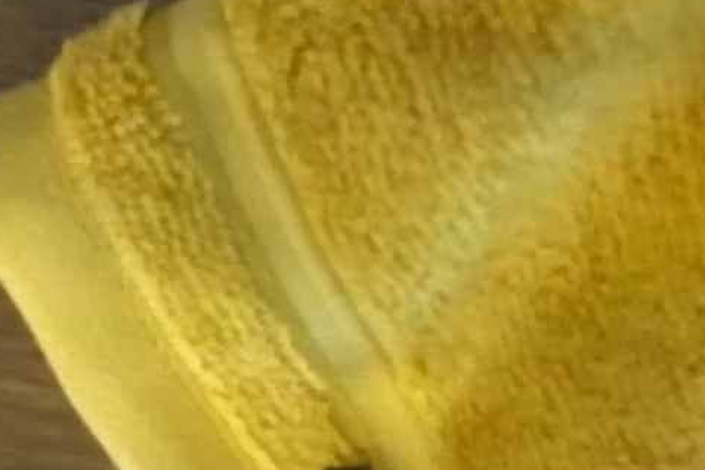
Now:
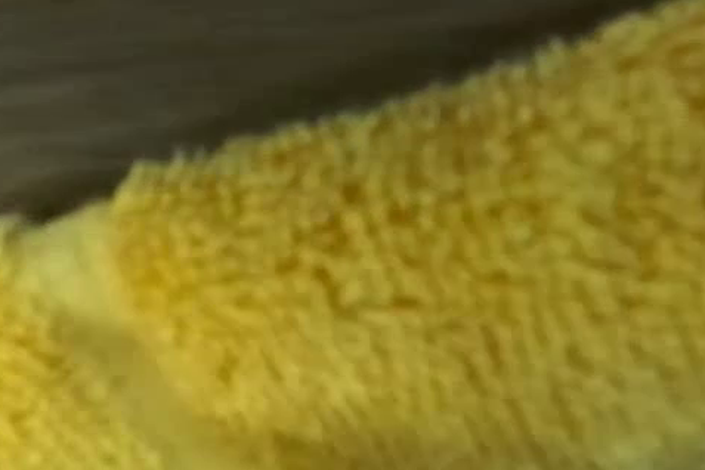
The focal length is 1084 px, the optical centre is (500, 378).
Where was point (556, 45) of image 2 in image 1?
out of view
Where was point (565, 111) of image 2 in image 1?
out of view
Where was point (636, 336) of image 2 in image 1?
out of view
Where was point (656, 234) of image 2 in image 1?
out of view
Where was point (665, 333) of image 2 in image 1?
out of view
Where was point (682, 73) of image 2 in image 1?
out of view
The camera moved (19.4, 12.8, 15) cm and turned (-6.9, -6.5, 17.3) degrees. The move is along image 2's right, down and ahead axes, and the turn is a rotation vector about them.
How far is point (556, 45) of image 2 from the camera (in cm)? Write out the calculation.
Same point in image 1: out of view, so can't triangulate
Depth by eye ~ 10.7 cm
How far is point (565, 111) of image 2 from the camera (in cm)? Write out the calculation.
Same point in image 1: out of view, so can't triangulate
Depth by eye ~ 10.4 cm
